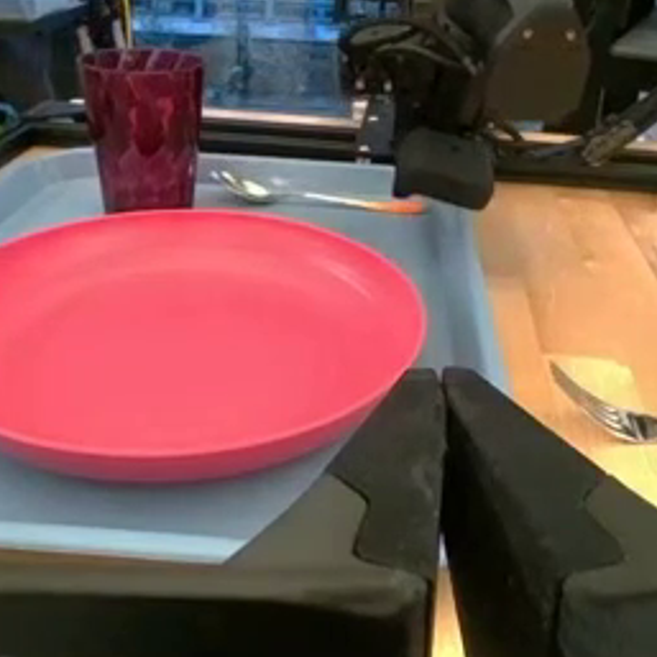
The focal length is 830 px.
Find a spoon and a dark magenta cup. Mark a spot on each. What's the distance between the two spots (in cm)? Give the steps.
Spoon: at (251, 190), depth ~ 68.3 cm
Dark magenta cup: at (141, 83), depth ~ 57.8 cm
Difference across the image ~ 9.2 cm
Depth difference = 68.3 - 57.8 = 10.5 cm
Straight-line distance = sqrt(difference across the image**2 + depth difference**2) = sqrt(9.2**2 + 10.5**2) = 14.0 cm
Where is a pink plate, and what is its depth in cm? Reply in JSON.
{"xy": [159, 346], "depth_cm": 46.0}
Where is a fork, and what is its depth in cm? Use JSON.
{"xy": [642, 430], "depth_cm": 42.0}
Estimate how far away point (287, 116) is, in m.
0.817
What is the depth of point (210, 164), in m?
0.706
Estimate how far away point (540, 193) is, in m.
0.755
